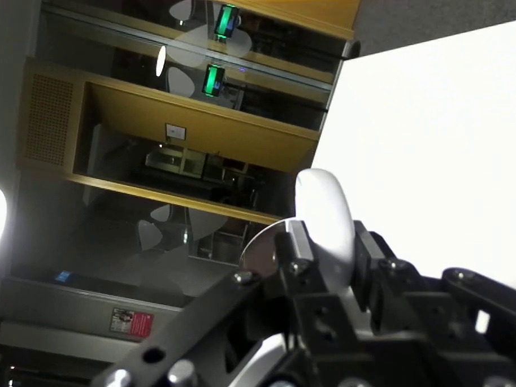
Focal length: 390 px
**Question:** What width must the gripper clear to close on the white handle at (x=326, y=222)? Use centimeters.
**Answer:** 1.9 centimeters

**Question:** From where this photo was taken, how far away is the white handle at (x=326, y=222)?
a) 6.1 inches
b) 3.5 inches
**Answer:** a

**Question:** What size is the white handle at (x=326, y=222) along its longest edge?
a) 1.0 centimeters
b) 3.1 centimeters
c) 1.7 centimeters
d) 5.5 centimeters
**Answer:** d

